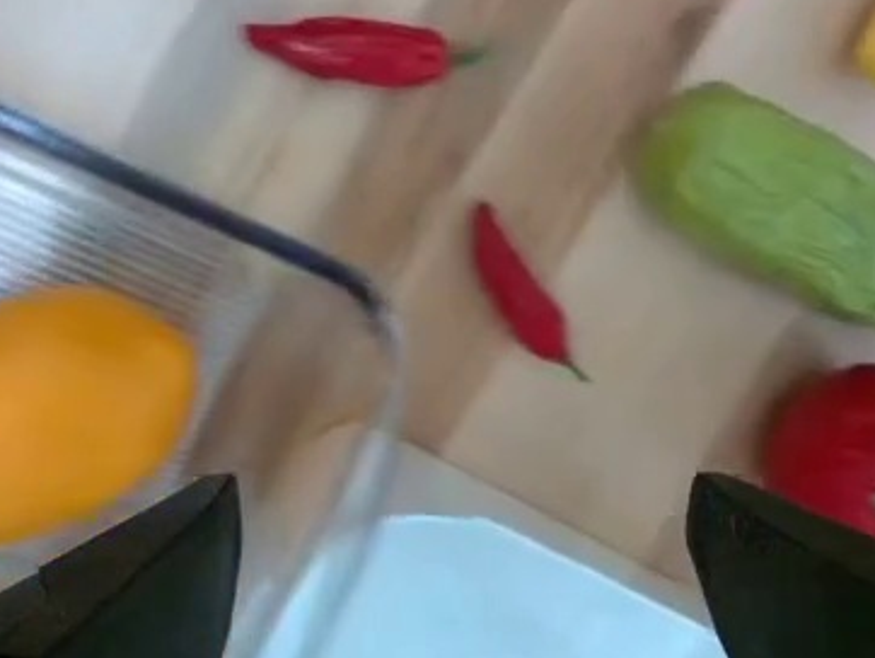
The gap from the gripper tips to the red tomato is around 18.8 centimeters.
